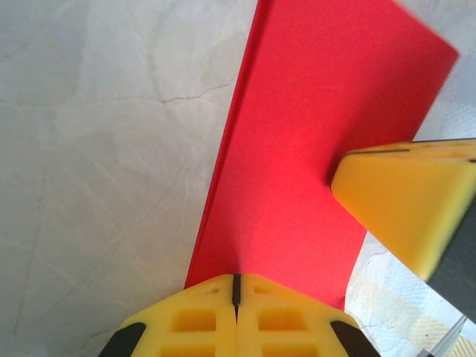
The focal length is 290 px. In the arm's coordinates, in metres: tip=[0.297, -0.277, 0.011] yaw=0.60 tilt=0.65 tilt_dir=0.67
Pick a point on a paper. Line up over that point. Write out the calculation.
Paper: pixel (297, 149)
Where the gripper would land: (233, 287)
Error right in the picture ≈ 0.024 m
Error up in the picture ≈ 0.042 m
Picture right, in the arm's axes = (cos(yaw), sin(yaw)) = (cos(0.60), sin(0.60)) = (0.825, 0.565)
Picture up, in the arm's axes = (-sin(yaw), cos(yaw)) = (-0.565, 0.825)
Move = error right · picture right + error up · picture up = 0.024 · (0.825, 0.565) + 0.042 · (-0.565, 0.825) = (-0.004, 0.048) m
New position = tip + move = (0.297, -0.277) + (-0.004, 0.048) = (0.293, -0.229) m
Length of the move = √((-0.004)² + 0.048²) = 0.048 m
Lined up to begin with (within 0.02 m)? 0.048 ≥ 0.02, so no
